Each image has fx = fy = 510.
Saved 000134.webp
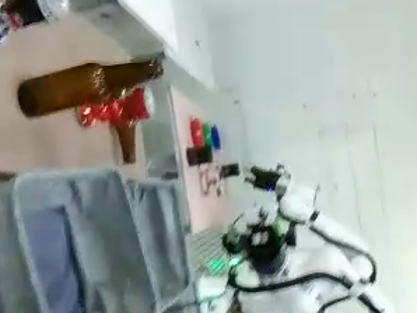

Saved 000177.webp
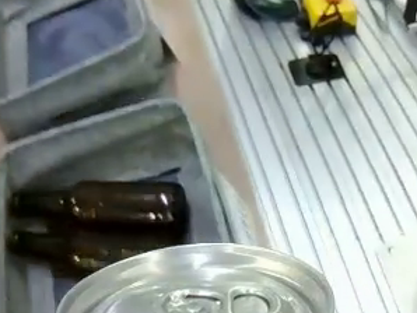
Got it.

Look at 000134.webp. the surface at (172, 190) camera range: 1.0 meters
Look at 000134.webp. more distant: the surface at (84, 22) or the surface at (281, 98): The surface at (281, 98)
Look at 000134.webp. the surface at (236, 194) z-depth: 3.2 meters
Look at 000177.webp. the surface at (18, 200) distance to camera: 0.5 meters
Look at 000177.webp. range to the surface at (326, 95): 0.8 meters
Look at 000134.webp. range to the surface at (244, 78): 3.5 meters
